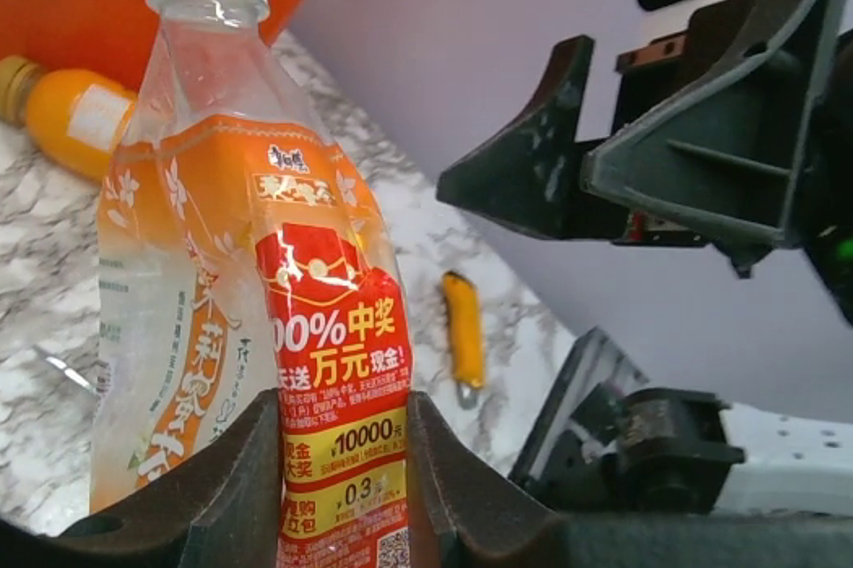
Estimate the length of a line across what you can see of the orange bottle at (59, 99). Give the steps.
True span: about 5.2 cm
Edge pixels: (38, 145), (73, 70)
Span in the image = sqrt((73 - 38)^2 + (145 - 70)^2) = 83 px
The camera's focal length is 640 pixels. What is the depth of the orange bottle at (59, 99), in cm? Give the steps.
Depth = focal length * true span / span in the image = 640 * 5.2 / 83 = 40.1 cm
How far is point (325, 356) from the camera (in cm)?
13.3
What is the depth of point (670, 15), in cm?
29.8
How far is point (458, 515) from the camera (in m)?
0.079
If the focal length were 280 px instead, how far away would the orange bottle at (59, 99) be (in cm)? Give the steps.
Depth = focal length * true span / span in the image = 280 * 5.2 / 83 = 17.5 cm
